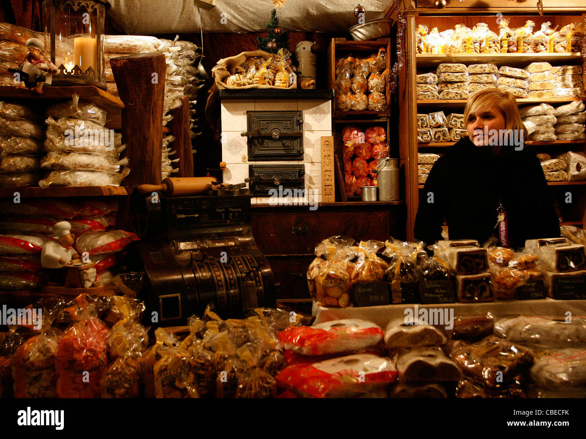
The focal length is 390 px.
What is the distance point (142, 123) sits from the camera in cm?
237

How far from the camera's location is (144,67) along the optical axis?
2317 millimetres

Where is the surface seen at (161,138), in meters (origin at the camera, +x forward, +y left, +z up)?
(2.49, 0.83, 0.51)

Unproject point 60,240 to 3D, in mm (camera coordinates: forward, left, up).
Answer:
(1696, 997, -92)

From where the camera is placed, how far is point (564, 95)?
141 inches

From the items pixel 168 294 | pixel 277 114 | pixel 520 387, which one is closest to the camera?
pixel 520 387

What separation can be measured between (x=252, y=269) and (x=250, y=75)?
2272 millimetres

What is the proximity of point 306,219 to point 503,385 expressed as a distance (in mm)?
2433

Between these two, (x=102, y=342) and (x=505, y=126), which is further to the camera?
(x=505, y=126)

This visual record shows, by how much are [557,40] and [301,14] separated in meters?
2.36

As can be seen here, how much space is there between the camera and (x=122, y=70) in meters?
2.32

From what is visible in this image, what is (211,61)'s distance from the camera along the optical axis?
4.06 m

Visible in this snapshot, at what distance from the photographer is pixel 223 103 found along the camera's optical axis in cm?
353

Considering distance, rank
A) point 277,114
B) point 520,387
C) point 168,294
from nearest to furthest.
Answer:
1. point 520,387
2. point 168,294
3. point 277,114

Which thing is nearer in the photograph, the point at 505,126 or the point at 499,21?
the point at 505,126

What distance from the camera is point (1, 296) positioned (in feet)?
5.63

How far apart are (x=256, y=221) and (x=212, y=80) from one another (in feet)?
5.59

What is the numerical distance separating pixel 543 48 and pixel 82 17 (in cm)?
373

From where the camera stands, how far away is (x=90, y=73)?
6.15 ft

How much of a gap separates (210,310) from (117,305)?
33cm

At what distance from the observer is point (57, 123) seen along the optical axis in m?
1.81

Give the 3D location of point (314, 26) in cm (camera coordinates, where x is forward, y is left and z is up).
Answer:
(397, -21, 194)

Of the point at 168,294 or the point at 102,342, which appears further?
the point at 168,294
